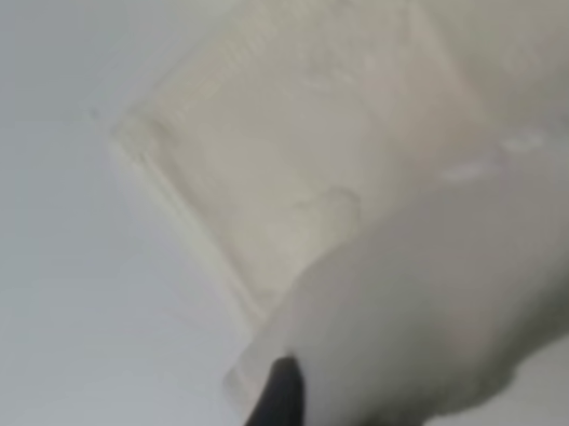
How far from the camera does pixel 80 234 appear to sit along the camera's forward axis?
231 mm

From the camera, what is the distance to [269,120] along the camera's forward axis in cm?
21.9

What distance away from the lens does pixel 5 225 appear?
23.8 centimetres

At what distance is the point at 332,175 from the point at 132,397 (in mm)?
103

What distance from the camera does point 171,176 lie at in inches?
8.90

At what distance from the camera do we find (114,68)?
0.753 ft

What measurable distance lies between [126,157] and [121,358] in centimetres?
6.9

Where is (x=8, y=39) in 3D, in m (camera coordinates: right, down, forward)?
(-0.098, -0.061, 0.237)

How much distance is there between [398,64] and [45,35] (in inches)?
4.92

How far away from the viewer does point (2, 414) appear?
0.780 ft

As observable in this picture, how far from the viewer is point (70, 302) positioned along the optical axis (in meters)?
0.233

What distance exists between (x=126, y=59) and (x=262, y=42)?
4.8 cm

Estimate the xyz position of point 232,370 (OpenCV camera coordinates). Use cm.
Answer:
(-1.7, 5.3, 21.9)

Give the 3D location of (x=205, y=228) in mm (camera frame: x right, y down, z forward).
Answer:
(-27, 5, 223)

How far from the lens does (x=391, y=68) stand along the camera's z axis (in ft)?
0.649

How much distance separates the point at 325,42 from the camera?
0.700 ft

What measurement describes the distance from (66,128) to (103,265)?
0.050 m

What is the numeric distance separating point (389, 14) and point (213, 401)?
0.456 feet
